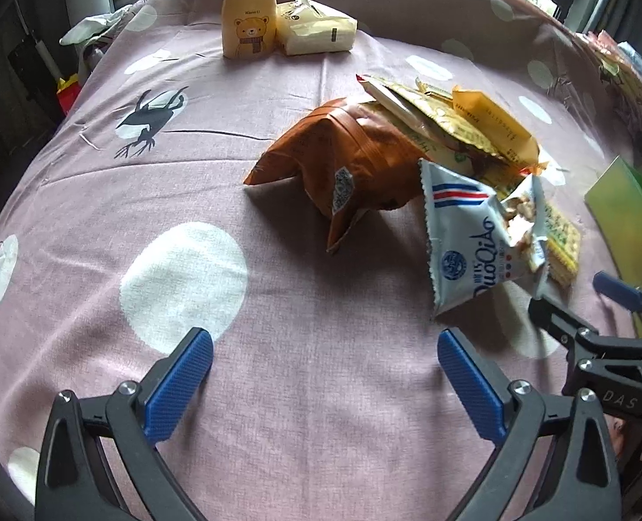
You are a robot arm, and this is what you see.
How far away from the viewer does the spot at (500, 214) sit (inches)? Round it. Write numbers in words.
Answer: four inches
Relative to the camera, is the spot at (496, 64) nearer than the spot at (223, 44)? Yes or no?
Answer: no
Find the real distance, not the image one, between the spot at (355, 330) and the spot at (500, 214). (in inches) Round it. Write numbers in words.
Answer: four inches
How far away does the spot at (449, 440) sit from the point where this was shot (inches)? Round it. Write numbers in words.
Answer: four inches
